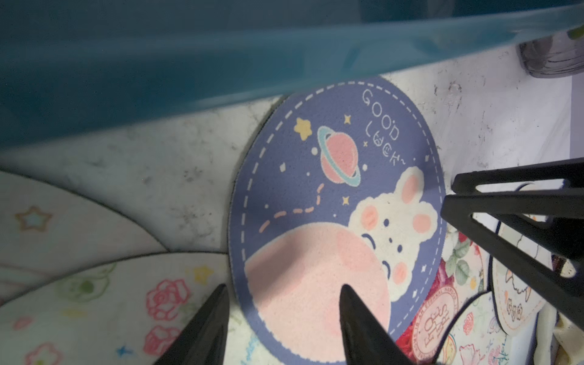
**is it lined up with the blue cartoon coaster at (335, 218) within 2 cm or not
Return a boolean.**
False

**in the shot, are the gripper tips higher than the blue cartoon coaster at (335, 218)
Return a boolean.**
False.

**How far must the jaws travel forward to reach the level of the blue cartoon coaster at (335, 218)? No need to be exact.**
4 cm.

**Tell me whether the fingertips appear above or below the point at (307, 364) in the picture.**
Above.

